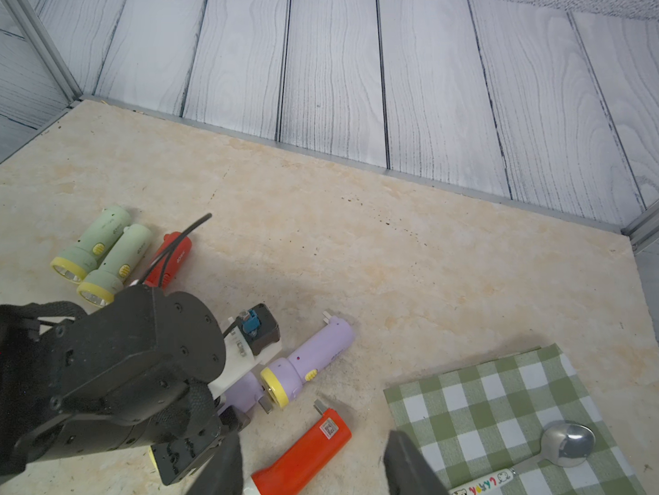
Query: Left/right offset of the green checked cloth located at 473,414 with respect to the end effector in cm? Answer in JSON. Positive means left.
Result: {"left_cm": -17.0}
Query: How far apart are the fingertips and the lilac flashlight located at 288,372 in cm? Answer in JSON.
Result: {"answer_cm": 25.1}
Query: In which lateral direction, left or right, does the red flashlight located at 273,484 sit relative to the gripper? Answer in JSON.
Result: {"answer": "left"}
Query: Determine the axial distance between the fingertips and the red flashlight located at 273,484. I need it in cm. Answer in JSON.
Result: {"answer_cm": 10.8}
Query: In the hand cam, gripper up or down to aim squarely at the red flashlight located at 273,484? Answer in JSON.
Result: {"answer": "down"}
